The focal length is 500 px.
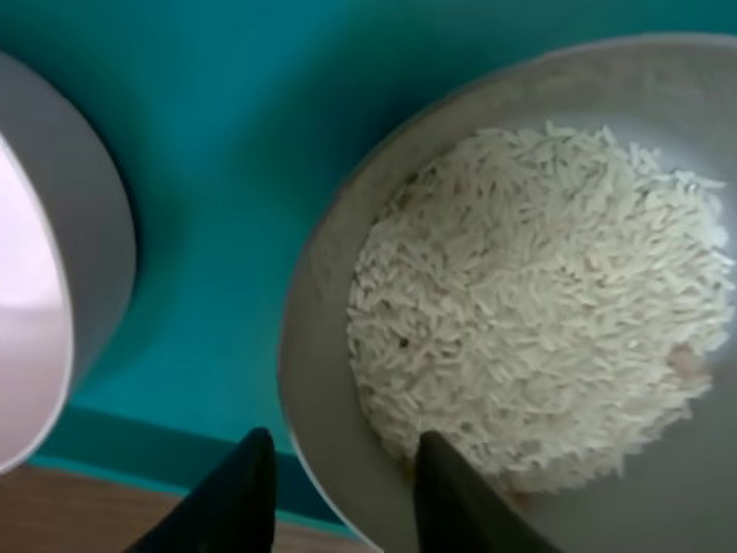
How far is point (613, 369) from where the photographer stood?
0.422 feet

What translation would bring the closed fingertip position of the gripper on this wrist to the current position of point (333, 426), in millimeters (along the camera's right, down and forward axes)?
(-3, 1, 22)

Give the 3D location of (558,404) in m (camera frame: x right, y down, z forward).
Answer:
(0.048, 0.033, 0.129)

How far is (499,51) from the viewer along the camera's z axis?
119 mm

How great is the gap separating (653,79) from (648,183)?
0.096 feet

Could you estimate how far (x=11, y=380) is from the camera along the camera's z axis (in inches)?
5.56

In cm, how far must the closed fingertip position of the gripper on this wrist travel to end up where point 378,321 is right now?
3.9

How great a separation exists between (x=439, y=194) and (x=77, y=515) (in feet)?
0.636

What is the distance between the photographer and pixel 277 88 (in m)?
0.127

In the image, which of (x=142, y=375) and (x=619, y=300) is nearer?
(x=619, y=300)

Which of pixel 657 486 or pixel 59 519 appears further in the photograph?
pixel 59 519

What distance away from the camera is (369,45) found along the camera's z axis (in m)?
0.121

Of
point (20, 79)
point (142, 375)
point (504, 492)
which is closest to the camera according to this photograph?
point (20, 79)

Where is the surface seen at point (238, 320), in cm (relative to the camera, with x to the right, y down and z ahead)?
(-4.0, 1.3, 15.1)

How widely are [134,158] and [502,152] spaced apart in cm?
9.9

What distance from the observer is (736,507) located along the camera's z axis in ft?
0.381

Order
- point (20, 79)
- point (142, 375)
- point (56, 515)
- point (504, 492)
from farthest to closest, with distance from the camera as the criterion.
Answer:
point (56, 515) > point (142, 375) > point (504, 492) > point (20, 79)

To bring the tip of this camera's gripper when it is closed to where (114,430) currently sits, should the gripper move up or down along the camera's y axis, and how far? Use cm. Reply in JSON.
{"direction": "down", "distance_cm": 1.9}

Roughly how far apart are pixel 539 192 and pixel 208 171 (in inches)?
3.42

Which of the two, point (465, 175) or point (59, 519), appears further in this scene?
point (59, 519)

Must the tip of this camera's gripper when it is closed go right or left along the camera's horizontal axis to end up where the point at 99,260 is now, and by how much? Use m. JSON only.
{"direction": "left", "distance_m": 0.058}

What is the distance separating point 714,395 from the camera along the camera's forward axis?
0.128 metres

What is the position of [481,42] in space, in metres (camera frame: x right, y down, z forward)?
(0.027, -0.056, 0.119)

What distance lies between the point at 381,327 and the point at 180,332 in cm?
6.9

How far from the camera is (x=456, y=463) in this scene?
0.258 feet

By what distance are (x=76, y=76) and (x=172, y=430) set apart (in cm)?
11.4

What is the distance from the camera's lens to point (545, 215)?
0.121 m
